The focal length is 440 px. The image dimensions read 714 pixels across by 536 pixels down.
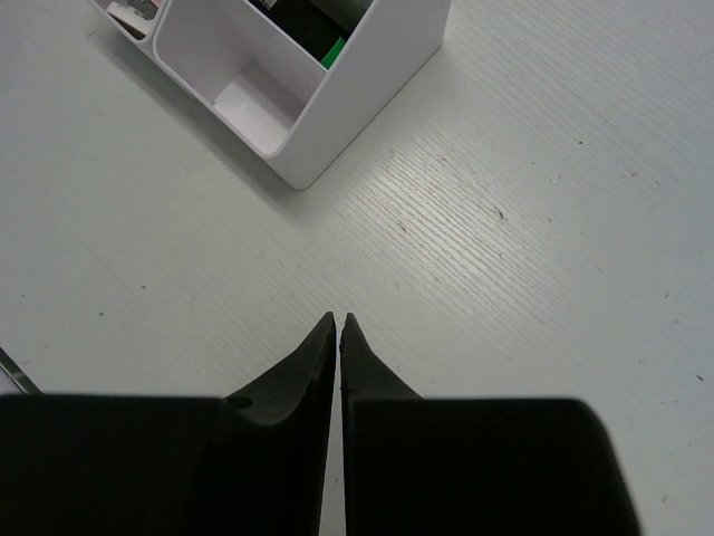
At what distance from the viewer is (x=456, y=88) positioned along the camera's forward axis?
0.283 m

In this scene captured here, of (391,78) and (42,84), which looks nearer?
(391,78)

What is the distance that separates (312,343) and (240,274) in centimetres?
18.5

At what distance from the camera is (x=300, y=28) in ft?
0.740

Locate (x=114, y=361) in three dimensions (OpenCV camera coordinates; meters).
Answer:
(-0.164, 0.058, 0.293)

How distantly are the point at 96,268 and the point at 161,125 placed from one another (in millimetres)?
108

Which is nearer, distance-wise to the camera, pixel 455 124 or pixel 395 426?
pixel 395 426

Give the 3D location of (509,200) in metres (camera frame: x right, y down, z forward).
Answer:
(0.096, -0.047, 0.275)

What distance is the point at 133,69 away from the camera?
0.306 metres

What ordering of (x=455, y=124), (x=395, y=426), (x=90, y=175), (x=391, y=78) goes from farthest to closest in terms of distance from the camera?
(x=90, y=175) → (x=455, y=124) → (x=391, y=78) → (x=395, y=426)

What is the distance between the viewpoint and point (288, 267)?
285mm

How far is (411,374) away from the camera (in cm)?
27.3

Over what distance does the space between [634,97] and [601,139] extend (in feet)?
0.109

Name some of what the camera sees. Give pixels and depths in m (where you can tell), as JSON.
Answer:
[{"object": "green-tipped dark marker", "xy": [334, 50]}, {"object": "bins", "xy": [335, 123], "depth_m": 0.239}]

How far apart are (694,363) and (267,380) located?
27.8 centimetres

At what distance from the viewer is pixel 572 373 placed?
26.3cm

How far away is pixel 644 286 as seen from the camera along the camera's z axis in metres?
0.263

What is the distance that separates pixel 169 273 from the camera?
0.962ft
